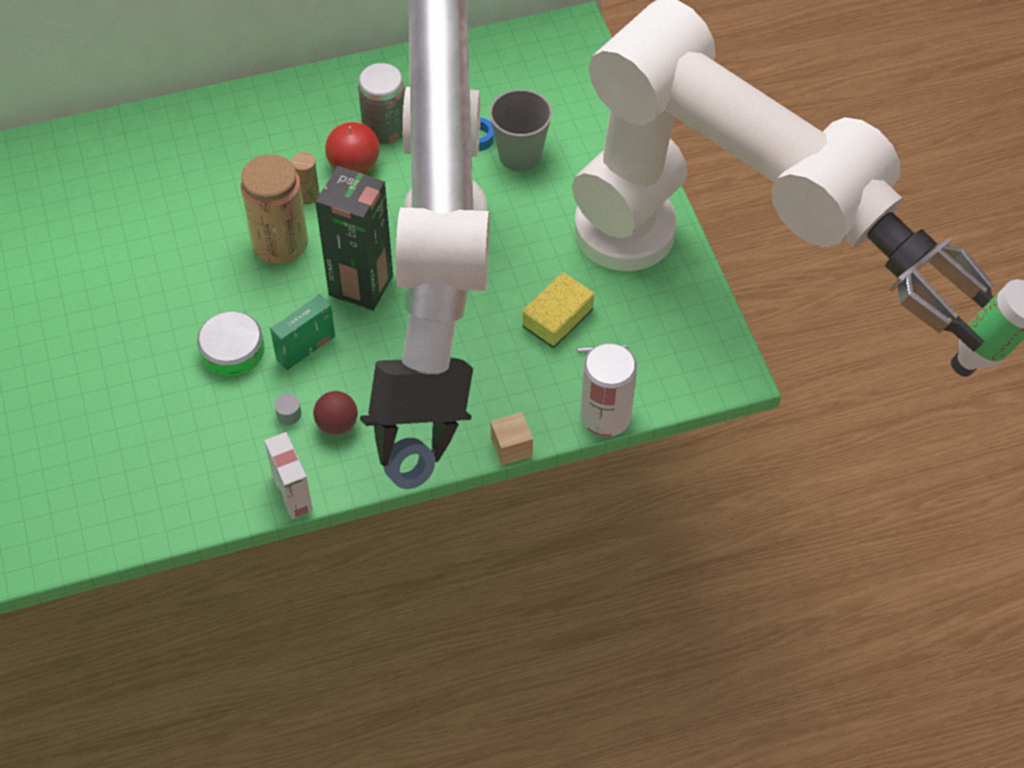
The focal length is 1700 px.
how far the jar at <382, 101> from the can at <230, 343>
Roughly is fine.
around 0.4 meters
From the cylinder at <307, 176>, how far is the spot at <206, 587>? Roughly is fine.
around 0.8 meters
Tell me the distance from the viewpoint to the can at <230, 343>. Roughly is fine.
around 2.2 meters
I'd like the distance from the camera to the cylinder at <307, 176>. Roughly is fine.
around 2.3 meters
Is the distance from the camera to the spot at <592, 206> smaller than the distance from the camera to the spot at <40, 679>?
yes
Quick one: depth of the spot at <206, 587>? Roughly is fine.
around 2.8 meters
